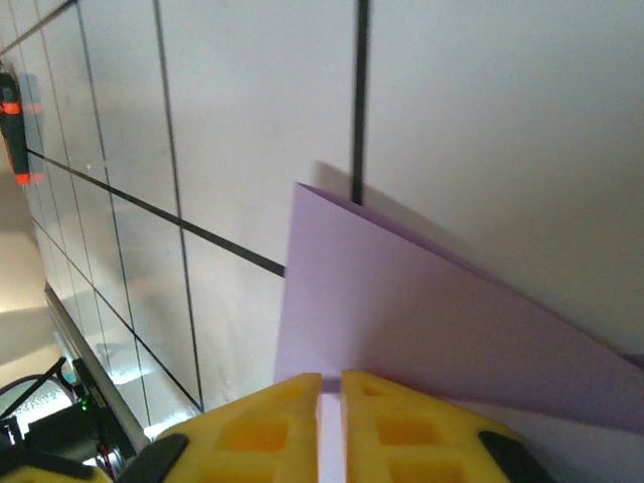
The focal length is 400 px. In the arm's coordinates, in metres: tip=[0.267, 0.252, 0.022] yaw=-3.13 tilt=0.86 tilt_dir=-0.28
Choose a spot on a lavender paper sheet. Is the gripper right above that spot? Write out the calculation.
Lavender paper sheet: at (380, 302)
Going straight down, the gripper lands at: (346, 383)
Gap right in the picture ≈ 0.009 m
Gap up in the picture ≈ 0.024 m
Picture right, in the arm's axes = (cos(yaw), sin(yaw)) = (cos(-3.13), sin(-3.13)) = (-1.000, -0.012)
Picture up, in the arm's axes = (-sin(yaw), cos(yaw)) = (0.012, -1.000)
Move = gap right × picture right + gap up × picture up = 0.009 × (-1.000, -0.012) + 0.024 × (0.012, -1.000) = (-0.009, -0.024) m
Goal = tip + move = (0.267, 0.252) + (-0.009, -0.024) = (0.258, 0.228) m
Length of the move = √((-0.009)² + (-0.024)²) = 0.026 m
Lined up (within 0.02 m)? 0.026 ≥ 0.02, so no
